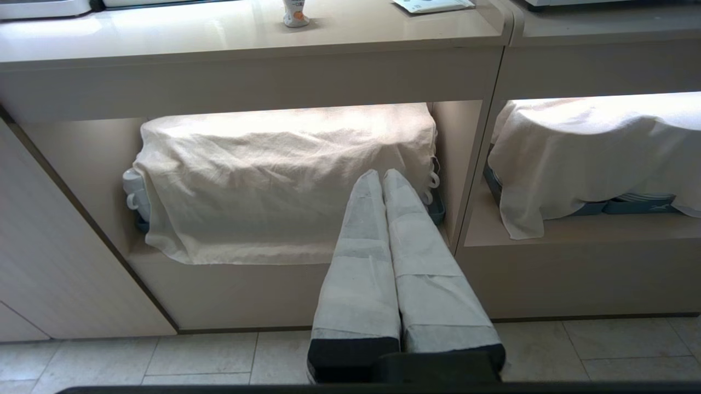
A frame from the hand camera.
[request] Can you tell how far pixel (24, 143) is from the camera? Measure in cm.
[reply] 62.5 centimeters
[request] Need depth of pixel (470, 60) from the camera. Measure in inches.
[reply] 21.5 inches
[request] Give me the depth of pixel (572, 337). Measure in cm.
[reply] 109.7 centimeters
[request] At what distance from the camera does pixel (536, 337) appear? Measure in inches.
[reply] 43.3 inches
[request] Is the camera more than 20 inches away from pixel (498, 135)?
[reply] Yes
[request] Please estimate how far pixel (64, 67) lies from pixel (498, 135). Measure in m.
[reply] 0.884 meters
